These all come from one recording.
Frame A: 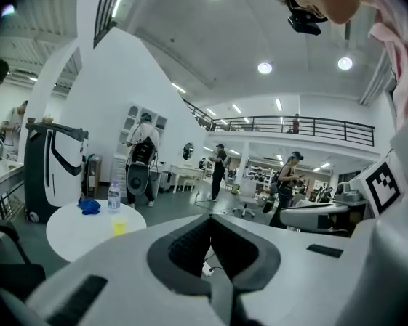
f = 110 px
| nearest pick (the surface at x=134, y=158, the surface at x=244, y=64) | The surface at x=134, y=158 |
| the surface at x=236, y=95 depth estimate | 5.53 m |
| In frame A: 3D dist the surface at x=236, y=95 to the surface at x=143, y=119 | 5.84 m |
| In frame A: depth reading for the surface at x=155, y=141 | 1.61 m |
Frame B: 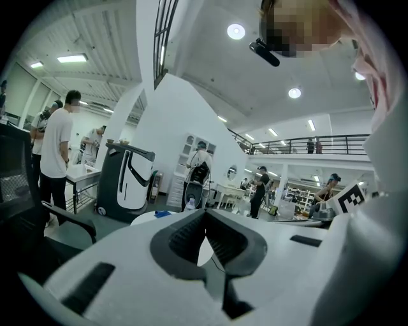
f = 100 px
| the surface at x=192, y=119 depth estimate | 2.65 m |
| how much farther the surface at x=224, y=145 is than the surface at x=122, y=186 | 2.15 m |
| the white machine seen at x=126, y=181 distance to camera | 1.01 m |
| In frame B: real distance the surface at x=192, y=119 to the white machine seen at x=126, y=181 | 2.30 m |
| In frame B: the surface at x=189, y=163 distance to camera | 1.73 m |
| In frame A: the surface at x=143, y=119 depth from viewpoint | 1.56 m |
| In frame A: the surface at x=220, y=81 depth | 5.25 m |
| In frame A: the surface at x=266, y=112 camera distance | 6.20 m |
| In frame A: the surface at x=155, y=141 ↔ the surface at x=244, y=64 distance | 5.32 m |
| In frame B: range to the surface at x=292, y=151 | 3.70 m |
